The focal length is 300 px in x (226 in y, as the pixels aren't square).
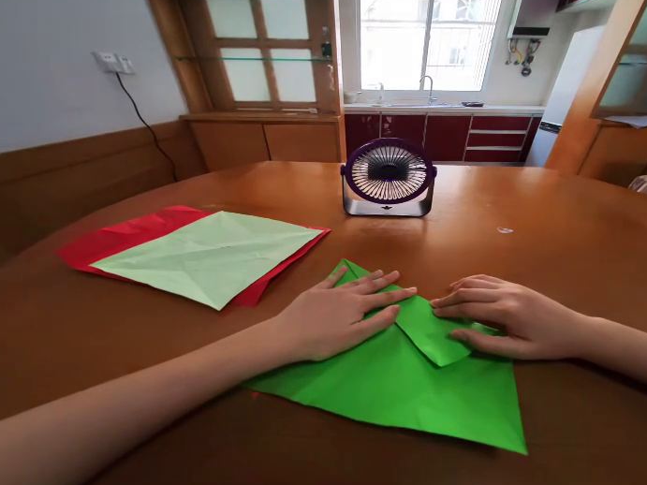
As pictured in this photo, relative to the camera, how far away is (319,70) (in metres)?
1.597

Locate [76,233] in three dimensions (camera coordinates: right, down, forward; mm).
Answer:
(-350, -23, 512)

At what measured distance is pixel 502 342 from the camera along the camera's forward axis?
236 millimetres

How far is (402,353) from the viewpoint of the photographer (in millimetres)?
274

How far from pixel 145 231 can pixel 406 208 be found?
1.412 feet

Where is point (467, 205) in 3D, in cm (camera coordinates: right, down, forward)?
(30.4, -10.5, 57.5)

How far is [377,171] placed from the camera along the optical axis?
1.634 feet

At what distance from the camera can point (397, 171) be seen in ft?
1.627

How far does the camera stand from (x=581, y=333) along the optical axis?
22.1cm

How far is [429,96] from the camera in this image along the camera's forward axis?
9.311 feet

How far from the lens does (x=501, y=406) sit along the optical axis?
8.15 inches

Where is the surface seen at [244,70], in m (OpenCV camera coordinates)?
(-0.489, -1.470, 1.902)

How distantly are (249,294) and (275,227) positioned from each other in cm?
19.0

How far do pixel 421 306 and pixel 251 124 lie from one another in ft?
5.716

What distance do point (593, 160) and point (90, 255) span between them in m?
2.238

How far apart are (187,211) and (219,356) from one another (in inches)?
16.61

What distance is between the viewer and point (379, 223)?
0.506m

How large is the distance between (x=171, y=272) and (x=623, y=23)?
91.05 inches
